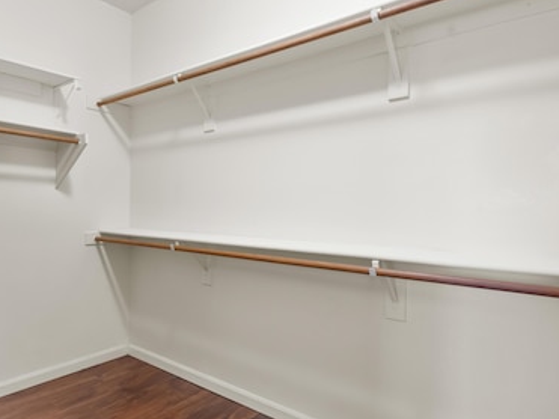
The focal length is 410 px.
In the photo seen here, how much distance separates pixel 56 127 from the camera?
2.54 m

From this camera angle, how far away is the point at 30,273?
239 centimetres

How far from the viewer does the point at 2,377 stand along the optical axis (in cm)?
224

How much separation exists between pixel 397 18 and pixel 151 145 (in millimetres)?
1846

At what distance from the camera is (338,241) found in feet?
7.09

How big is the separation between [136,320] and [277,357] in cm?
129

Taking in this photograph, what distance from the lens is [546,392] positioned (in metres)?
1.74

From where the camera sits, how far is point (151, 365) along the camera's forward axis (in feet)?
9.58

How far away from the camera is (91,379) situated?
8.49ft

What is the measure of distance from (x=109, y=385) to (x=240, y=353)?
0.91m

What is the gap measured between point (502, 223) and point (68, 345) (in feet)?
8.60

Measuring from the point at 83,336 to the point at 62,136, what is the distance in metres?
1.44

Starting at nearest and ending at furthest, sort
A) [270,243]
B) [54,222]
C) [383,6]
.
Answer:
[383,6] → [270,243] → [54,222]

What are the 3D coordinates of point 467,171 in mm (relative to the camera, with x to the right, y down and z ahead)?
(742, -158, 1869)

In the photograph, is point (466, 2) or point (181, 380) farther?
point (181, 380)

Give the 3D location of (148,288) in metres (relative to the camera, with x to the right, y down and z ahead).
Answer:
(-1.01, 0.61, 2.99)

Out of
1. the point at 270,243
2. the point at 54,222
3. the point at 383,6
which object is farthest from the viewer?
the point at 54,222

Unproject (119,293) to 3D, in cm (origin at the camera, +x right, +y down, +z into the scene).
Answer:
(-126, 66, 301)

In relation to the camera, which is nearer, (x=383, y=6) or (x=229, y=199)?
(x=383, y=6)

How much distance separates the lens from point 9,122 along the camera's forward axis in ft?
6.90

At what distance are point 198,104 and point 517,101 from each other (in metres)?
1.73

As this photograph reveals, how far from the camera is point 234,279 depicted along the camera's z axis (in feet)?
8.39
